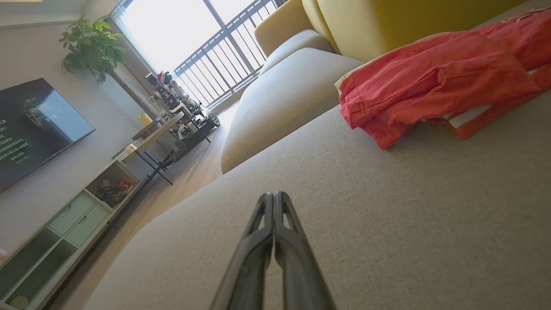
I'd like to know the distance between the surface at <193, 103> and the surface at <50, 70>.
a. 1.1 m
b. 4.1 m
c. 2.6 m
d. 1.7 m
Answer: d.
How much is the distance from the surface at <33, 25> to the surface at <192, 247>?
a. 10.0 m
b. 6.4 m
c. 4.1 m
Answer: c.
In this picture, how far from the camera is the surface at <33, 25>?
a. 1.4 m
b. 2.0 m
c. 2.8 m
Answer: c.
Give an estimate of the distance between the surface at <397, 305> and the surface at <230, 32>.
a. 4.3 m
b. 1.3 m
c. 0.7 m
d. 2.3 m
Answer: a.
Estimate the camera's range to the surface at <192, 247>.
Answer: 0.3 m
Which lies at a shorter distance from the camera: the surface at <517, 245> or the surface at <193, 103>?
a. the surface at <193, 103>
b. the surface at <517, 245>
Answer: b.
the depth at the surface at <50, 70>?
a. 0.6 m
b. 1.3 m
c. 0.3 m
d. 2.7 m
Answer: d.
